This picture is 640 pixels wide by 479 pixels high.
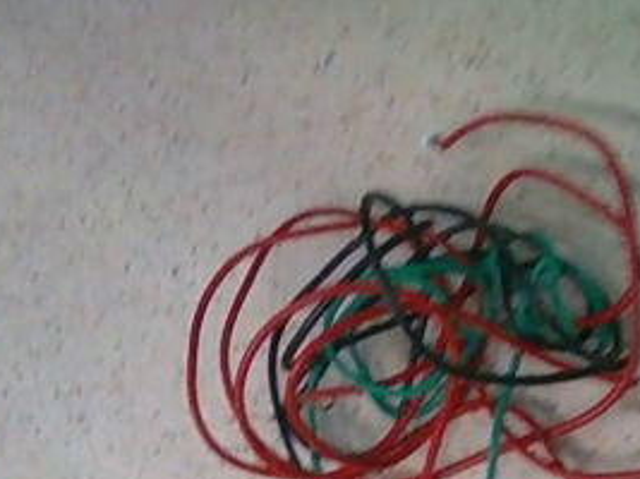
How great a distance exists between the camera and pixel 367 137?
0.36 m

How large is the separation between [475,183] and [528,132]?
2.4 centimetres

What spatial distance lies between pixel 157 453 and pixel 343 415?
84mm

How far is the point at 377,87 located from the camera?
1.202ft

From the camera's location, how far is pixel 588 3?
1.090 ft

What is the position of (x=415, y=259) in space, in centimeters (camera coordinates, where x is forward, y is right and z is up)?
(30.3, 3.0, -0.7)

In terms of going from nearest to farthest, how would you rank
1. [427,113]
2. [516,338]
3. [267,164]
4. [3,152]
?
[516,338] < [427,113] < [267,164] < [3,152]

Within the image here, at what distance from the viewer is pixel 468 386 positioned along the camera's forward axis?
0.965 ft

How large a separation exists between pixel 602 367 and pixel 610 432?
21 millimetres

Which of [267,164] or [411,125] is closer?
[411,125]

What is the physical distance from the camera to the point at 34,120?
0.47 metres

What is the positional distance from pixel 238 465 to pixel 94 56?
236 mm

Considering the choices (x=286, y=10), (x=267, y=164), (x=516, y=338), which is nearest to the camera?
(x=516, y=338)

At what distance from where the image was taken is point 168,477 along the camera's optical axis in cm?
35.2

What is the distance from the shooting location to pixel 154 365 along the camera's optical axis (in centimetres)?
37.6

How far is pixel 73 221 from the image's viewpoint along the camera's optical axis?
1.419ft

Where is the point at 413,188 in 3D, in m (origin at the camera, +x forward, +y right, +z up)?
(0.341, 0.033, 0.018)

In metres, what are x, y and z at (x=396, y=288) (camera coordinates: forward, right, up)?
(0.290, 0.023, -0.015)

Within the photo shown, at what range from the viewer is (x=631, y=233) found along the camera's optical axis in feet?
0.94

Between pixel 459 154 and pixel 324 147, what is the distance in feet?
0.19

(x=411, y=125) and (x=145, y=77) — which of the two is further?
(x=145, y=77)

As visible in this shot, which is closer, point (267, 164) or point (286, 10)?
point (267, 164)

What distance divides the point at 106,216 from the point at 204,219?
58 millimetres
